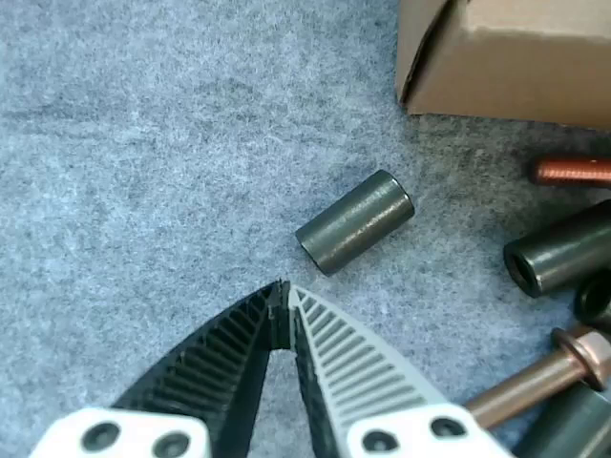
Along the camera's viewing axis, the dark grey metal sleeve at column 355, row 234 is 0.124 metres out.
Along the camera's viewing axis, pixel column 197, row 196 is 0.141 metres out.
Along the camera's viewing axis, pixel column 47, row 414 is 0.140 metres out.
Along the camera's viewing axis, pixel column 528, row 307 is 0.134 metres out.
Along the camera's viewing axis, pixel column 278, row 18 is 0.144 metres out.
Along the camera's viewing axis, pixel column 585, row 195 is 0.134 metres out.
